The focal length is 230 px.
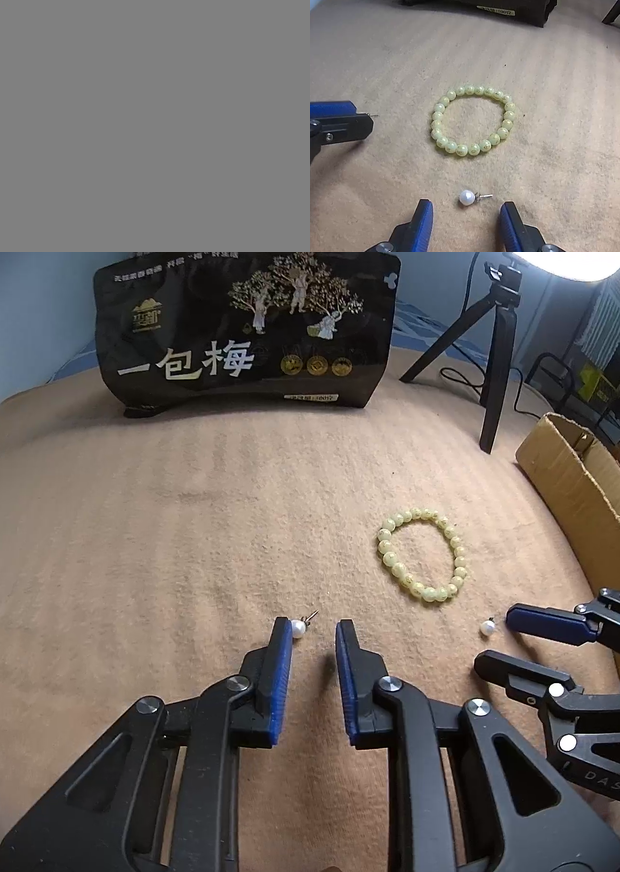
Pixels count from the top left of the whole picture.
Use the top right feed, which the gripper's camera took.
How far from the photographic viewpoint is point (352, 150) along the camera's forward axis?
158mm

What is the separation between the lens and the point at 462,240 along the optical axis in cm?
11.5

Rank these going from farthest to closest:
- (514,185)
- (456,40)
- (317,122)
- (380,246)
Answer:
(456,40) → (514,185) → (317,122) → (380,246)

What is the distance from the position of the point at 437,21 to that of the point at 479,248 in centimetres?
24.4

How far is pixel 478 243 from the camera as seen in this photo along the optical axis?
113 mm

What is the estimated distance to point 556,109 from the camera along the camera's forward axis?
16.2 centimetres

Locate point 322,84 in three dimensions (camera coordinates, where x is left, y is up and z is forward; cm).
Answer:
(15.5, 4.9, 21.1)

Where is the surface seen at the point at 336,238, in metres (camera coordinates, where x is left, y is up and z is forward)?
(0.085, -0.072, 0.119)

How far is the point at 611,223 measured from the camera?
0.109m

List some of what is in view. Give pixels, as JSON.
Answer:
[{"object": "yellow bead bracelet", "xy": [461, 150]}]

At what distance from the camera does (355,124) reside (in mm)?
141

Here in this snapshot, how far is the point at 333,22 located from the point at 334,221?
1.077 ft

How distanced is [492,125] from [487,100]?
0.077ft

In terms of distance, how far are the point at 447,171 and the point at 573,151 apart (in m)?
0.085

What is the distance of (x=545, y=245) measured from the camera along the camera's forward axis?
69mm

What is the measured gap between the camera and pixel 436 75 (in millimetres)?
194

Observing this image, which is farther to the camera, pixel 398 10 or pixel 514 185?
pixel 398 10

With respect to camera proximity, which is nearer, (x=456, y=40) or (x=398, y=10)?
(x=456, y=40)
